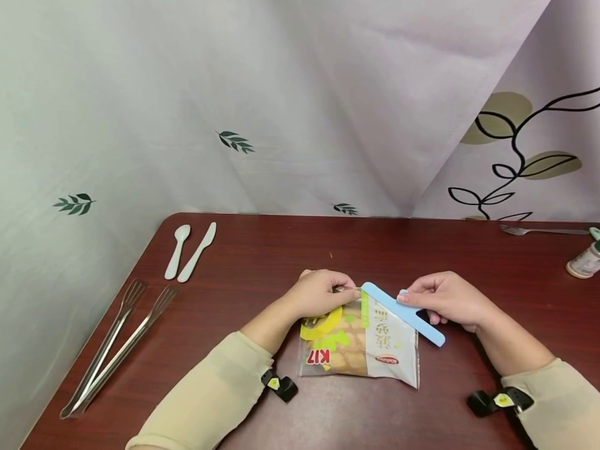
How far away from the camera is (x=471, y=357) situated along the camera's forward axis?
1.430 feet

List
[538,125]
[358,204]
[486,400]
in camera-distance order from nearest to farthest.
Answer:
[486,400] → [538,125] → [358,204]

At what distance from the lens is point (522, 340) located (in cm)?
36.7

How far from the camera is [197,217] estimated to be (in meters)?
0.697

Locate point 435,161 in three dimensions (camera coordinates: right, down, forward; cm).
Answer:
(16.9, -8.8, 35.5)

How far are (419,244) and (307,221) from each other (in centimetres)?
24.8

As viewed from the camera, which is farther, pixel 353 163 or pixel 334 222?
pixel 334 222

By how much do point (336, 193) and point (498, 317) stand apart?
355 mm

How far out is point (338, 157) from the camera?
0.516m

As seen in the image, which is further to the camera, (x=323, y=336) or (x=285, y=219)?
(x=285, y=219)

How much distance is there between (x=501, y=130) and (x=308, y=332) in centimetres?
46.3

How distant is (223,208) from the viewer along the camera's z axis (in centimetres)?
68.4

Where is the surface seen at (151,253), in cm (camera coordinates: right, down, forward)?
(-32.3, 6.9, 63.3)

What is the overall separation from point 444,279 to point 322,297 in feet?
0.640

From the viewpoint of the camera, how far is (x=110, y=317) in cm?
52.7

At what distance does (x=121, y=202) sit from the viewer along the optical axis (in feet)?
1.884

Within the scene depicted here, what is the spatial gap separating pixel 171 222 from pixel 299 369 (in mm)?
471

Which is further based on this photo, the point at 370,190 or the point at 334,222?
the point at 334,222

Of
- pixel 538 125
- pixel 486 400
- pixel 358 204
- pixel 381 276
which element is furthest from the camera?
pixel 358 204

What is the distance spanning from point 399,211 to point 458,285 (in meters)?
0.239

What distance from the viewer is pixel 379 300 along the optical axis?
482 millimetres

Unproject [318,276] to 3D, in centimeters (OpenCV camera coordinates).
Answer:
(3.1, 9.5, 47.8)

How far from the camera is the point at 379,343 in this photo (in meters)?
0.424
